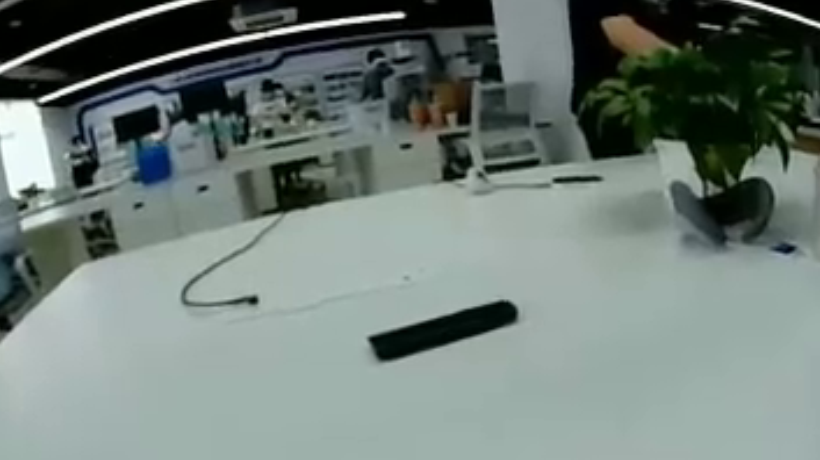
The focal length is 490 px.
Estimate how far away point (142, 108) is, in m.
4.647
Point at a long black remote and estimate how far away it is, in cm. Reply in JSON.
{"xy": [458, 326], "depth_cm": 47.7}
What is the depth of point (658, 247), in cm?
60.7
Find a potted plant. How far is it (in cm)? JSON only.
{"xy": [725, 98], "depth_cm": 52.7}
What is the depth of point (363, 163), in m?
3.050
